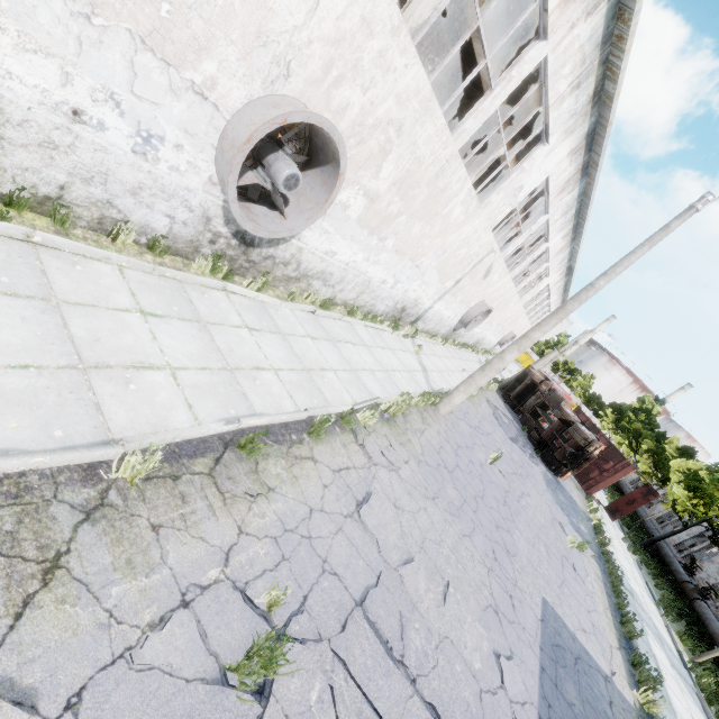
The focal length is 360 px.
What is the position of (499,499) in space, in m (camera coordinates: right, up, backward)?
(4.03, -4.03, -10.37)

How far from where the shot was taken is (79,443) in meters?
3.30

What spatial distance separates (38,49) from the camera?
3744 mm

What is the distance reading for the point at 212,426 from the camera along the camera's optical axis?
438cm

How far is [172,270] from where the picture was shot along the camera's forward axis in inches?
238

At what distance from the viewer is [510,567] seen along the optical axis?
790cm

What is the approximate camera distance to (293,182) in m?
6.06

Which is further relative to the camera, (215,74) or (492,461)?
(492,461)

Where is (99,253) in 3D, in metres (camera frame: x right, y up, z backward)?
(-3.67, 1.50, -5.07)

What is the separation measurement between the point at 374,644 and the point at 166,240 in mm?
6555

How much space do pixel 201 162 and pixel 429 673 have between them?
7.70 m

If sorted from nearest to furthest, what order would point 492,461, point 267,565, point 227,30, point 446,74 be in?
point 267,565
point 227,30
point 492,461
point 446,74

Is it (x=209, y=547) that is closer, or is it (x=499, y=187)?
(x=209, y=547)

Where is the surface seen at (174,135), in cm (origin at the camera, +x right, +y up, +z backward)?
(-262, 318, -510)

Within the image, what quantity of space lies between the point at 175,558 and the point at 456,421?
10.7m

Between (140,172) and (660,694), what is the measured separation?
16.0m

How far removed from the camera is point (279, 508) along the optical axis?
14.6 ft

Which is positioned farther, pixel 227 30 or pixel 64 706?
pixel 227 30

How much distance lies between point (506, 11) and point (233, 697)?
14.4m

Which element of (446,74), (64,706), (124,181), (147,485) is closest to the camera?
(64,706)

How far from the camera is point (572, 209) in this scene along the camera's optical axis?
17.8 m

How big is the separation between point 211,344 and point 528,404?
2216 cm

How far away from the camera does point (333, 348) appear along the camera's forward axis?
358 inches
